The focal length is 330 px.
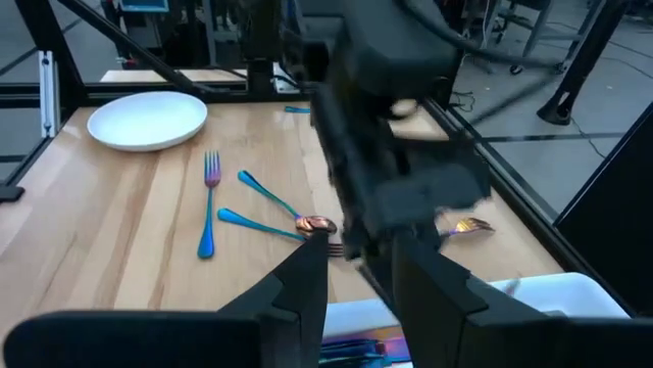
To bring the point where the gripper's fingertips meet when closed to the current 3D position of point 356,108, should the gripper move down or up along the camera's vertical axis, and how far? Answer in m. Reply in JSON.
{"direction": "up", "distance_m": 0.068}

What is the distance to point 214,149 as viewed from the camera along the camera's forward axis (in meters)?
0.575

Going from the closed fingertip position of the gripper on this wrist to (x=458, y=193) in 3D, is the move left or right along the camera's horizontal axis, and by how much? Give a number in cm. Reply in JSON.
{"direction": "right", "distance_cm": 5.4}

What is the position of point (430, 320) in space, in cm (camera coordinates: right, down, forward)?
(2.2, 3.0, 7.3)

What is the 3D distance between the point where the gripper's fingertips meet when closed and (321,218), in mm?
341

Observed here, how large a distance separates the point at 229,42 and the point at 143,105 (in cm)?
247.7

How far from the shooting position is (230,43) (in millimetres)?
2832

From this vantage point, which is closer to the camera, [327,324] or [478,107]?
[327,324]

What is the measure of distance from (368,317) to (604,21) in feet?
9.511

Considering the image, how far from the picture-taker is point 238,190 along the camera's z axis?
498 mm

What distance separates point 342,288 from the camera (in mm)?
381

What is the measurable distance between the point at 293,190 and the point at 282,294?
1.459 feet

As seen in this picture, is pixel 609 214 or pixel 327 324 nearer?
pixel 327 324

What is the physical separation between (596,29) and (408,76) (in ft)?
9.663

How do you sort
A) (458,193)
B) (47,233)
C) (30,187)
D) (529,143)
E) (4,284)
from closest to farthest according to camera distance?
(458,193) < (4,284) < (47,233) < (30,187) < (529,143)

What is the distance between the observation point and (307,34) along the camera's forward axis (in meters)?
0.236

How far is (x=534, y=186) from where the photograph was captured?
1.920 metres

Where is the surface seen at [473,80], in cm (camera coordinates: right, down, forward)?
(138.3, -99.9, 314.6)

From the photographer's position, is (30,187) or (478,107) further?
(478,107)

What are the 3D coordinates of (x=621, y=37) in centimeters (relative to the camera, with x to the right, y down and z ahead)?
(371.3, -187.1, 417.0)

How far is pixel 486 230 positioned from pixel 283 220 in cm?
28.6

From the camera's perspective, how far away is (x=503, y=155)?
2152mm

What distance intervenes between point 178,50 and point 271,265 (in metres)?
2.816

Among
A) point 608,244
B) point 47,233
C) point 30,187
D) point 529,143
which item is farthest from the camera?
point 529,143

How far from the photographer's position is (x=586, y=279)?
353 millimetres

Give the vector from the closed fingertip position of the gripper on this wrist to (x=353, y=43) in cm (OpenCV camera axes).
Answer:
(0.3, -9.7, 7.4)

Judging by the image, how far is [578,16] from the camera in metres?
3.626
